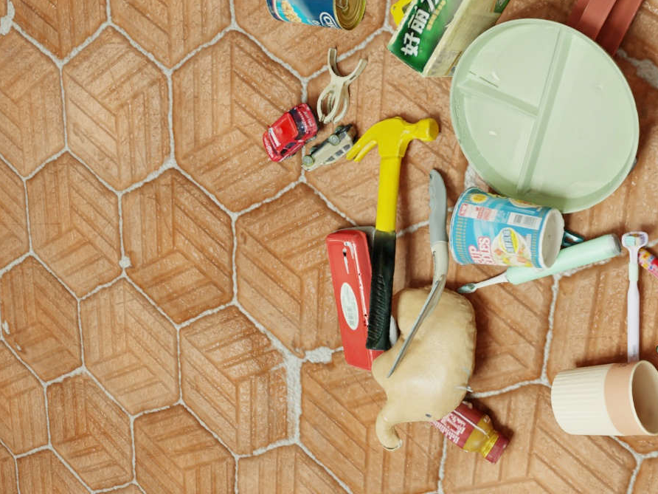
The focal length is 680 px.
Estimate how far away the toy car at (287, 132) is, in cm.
94.5
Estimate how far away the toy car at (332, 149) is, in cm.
93.3
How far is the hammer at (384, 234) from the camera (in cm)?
87.7
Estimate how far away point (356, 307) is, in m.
0.932
